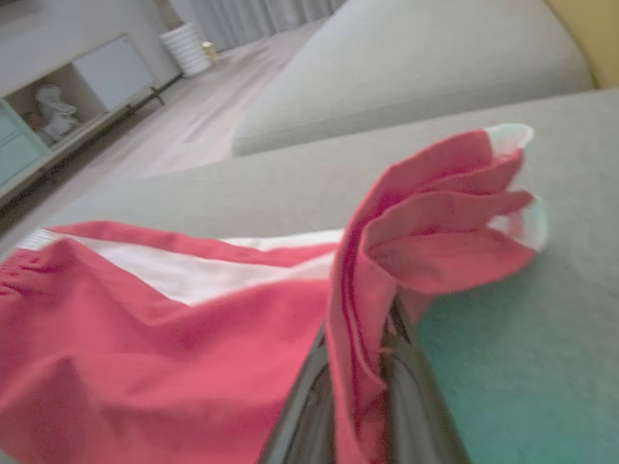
**Question:** From where the camera stands, is the shorts at <362, 335> or the low cabinet at <17, 139> closer? Format: JSON
**Answer:** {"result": "shorts"}

**Question:** farther from camera: pixel <271, 208> than pixel <209, 456>? Format: JSON
**Answer:** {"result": true}

**Question:** Measure how far the shorts at <362, 335> and the low cabinet at <17, 139> are from each other. [centimetres] Format: JSON
**Answer:** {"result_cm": 250.4}

